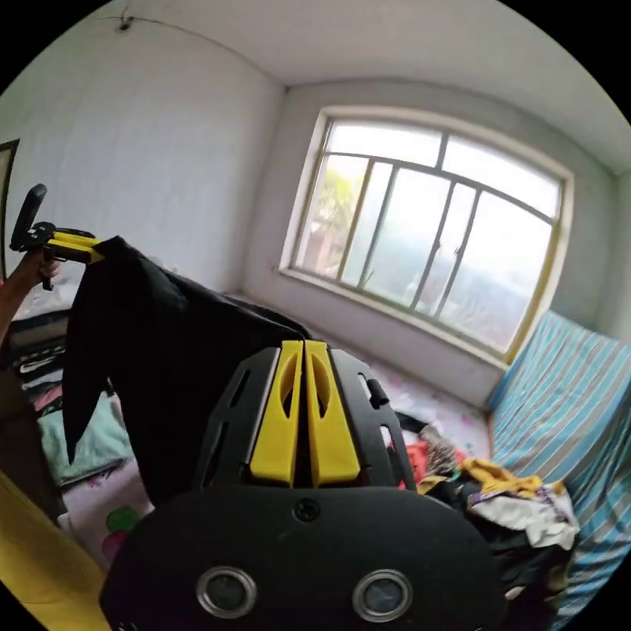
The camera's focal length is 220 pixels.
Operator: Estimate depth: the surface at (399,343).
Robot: Somewhere near 2.14 m.
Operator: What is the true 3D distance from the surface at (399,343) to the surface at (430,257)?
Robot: Roughly 1.00 m.
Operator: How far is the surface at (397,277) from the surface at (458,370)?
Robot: It's about 1.19 m.
